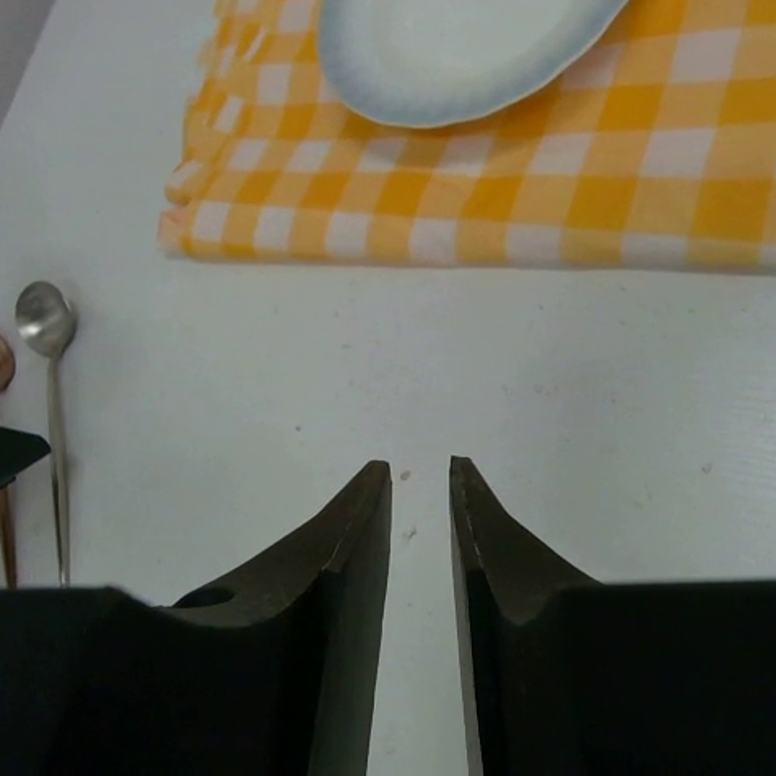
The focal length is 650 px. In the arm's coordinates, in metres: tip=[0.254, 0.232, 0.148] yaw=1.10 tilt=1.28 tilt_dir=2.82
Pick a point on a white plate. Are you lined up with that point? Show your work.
White plate: pixel (456, 52)
Spot straight below the gripper: (573, 539)
Offset right in the picture ≈ -0.031 m
Offset up in the picture ≈ 0.246 m
Picture right, in the arm's axes = (cos(yaw), sin(yaw)) = (cos(1.10), sin(1.10)) = (0.454, 0.891)
Picture up, in the arm's axes = (-sin(yaw), cos(yaw)) = (-0.891, 0.454)
Move = offset right * picture right + offset up * picture up = -0.031 * (0.454, 0.891) + 0.246 * (-0.891, 0.454) = (-0.233, 0.084) m
New position = tip + move = (0.254, 0.232) + (-0.233, 0.084) = (0.021, 0.316) m
Distance to move = sqrt((-0.233)^2 + 0.084^2) = 0.248 m
Lined up (within 0.02 m)? 0.248 >= 0.02, so no
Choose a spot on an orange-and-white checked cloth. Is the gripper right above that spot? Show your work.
Orange-and-white checked cloth: pixel (732, 158)
Spot straight below the gripper: (573, 539)
Offset right in the picture ≈ 0.083 m
Offset up in the picture ≈ 0.141 m
Picture right, in the arm's axes = (cos(yaw), sin(yaw)) = (cos(1.10), sin(1.10)) = (0.454, 0.891)
Picture up, in the arm's axes = (-sin(yaw), cos(yaw)) = (-0.891, 0.454)
Move = offset right * picture right + offset up * picture up = 0.083 * (0.454, 0.891) + 0.141 * (-0.891, 0.454) = (-0.088, 0.138) m
New position = tip + move = (0.254, 0.232) + (-0.088, 0.138) = (0.166, 0.370) m
Distance to move = sqrt((-0.088)^2 + 0.138^2) = 0.164 m
Lined up (within 0.02 m)? 0.164 >= 0.02, so no
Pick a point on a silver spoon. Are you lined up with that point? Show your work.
Silver spoon: pixel (46, 329)
Spot straight below the gripper: (573, 539)
Offset right in the picture ≈ -0.346 m
Offset up in the picture ≈ 0.164 m
Picture right, in the arm's axes = (cos(yaw), sin(yaw)) = (cos(1.10), sin(1.10)) = (0.454, 0.891)
Picture up, in the arm's axes = (-sin(yaw), cos(yaw)) = (-0.891, 0.454)
Move = offset right * picture right + offset up * picture up = -0.346 * (0.454, 0.891) + 0.164 * (-0.891, 0.454) = (-0.303, -0.234) m
New position = tip + move = (0.254, 0.232) + (-0.303, -0.234) = (-0.049, -0.002) m
Distance to move = sqrt((-0.303)^2 + (-0.234)^2) = 0.383 m
Lined up (within 0.02 m)? 0.383 >= 0.02, so no
